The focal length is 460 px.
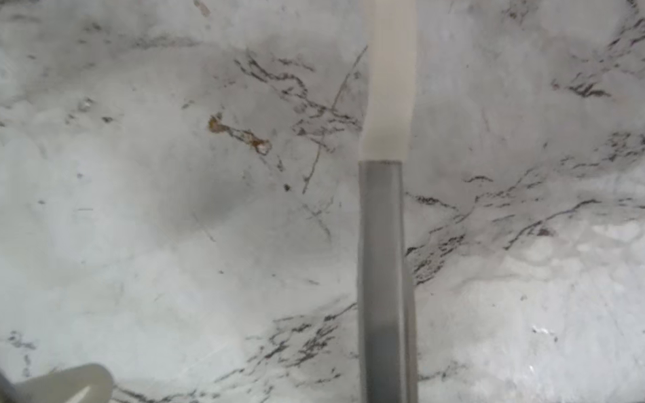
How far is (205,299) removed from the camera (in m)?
0.145

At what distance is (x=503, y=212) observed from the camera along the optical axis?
0.128 metres

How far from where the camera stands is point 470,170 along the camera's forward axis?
0.128m

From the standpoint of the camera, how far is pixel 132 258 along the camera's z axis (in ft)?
0.483

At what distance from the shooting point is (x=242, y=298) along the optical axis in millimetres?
143

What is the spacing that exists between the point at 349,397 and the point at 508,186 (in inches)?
3.04

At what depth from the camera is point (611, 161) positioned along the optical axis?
0.121 meters

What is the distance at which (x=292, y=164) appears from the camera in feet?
0.448

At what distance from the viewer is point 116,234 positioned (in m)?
0.147

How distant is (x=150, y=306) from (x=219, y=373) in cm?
2.8

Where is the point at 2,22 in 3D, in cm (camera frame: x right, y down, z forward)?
(-8.8, -4.7, 14.6)

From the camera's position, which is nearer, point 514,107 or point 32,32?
point 514,107

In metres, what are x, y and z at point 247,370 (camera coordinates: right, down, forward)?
(-0.022, 0.049, 0.145)

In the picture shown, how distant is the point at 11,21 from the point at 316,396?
13.4 cm

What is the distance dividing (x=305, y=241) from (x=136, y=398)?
7.0 cm

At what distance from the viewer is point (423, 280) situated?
13.4 cm

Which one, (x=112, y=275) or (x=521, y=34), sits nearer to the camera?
(x=521, y=34)

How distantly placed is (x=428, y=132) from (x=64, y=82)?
0.343 ft

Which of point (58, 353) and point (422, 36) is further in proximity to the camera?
point (58, 353)

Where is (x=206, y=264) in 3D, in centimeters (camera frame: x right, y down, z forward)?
(-3.3, 1.8, 14.4)

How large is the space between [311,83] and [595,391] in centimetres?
12.3
